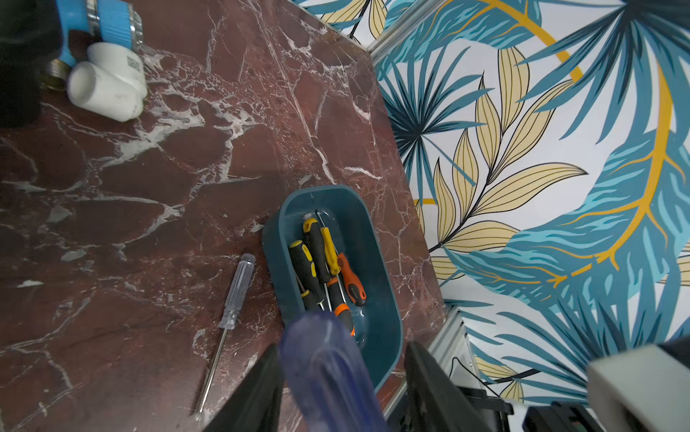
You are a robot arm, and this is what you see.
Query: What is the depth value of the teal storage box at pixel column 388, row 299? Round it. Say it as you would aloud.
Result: Thirty-seven centimetres.
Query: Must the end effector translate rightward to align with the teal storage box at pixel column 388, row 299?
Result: Yep.
